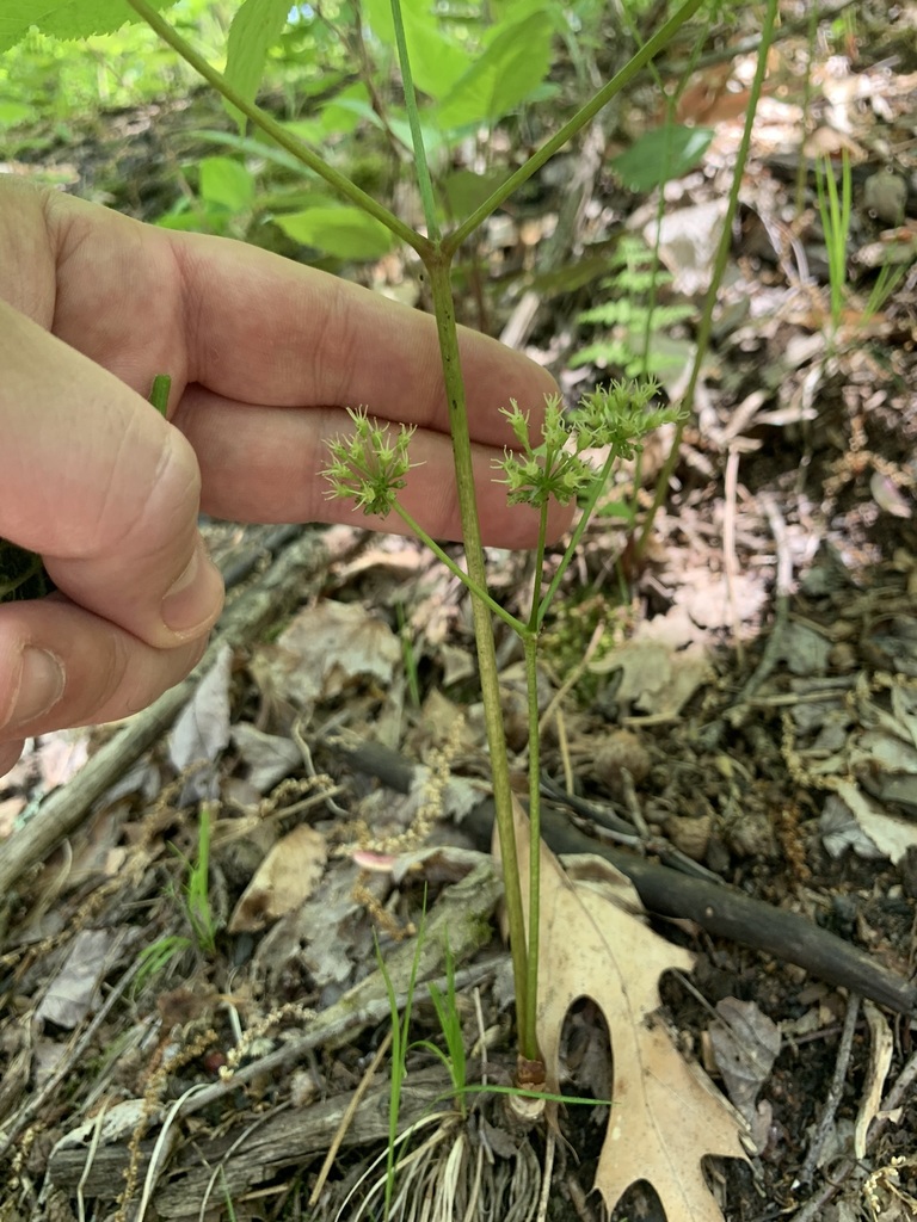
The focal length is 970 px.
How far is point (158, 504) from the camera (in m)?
0.185
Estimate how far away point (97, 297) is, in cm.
25.1
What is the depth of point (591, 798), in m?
0.304
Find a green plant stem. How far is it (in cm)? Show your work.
Location: (480, 633)
Edge pixels: (438, 254), (529, 1055)
Apparent size = √((529 - 438)² + (1055 - 254)²) = 806 px
Physical size ≈ 17.9 cm
Depth = focal length · physical size / apparent size = 970 · 17.9 / 806 = 21.5 cm
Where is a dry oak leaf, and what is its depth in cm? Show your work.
Location: (640, 1041)
Edge pixels: (515, 803), (699, 1221)
Apparent size = √((699 - 515)² + (1221 - 803)²) = 457 px
Physical size ≈ 11.2 cm
Depth = focal length · physical size / apparent size = 970 · 11.2 / 457 = 23.8 cm
